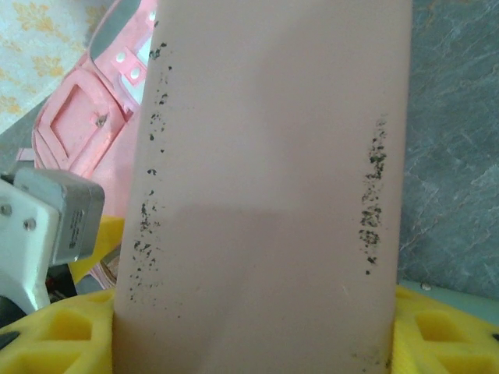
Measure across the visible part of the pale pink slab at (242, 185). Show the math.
Physical span ≈ 6.1 cm
Endpoints: (132, 179), (401, 194)
Apparent span = sqrt((401 - 132)^2 + (194 - 179)^2) = 269 px
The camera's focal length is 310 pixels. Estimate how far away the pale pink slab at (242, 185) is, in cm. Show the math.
Depth = focal length * physical span / apparent span = 310 * 6.1 / 269 = 7.0 cm
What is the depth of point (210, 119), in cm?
7.1
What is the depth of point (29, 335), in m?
0.060
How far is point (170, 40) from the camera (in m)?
0.075
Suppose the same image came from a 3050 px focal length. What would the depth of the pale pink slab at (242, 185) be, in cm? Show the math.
Depth = focal length * physical span / apparent span = 3050 * 6.1 / 269 = 69.2 cm
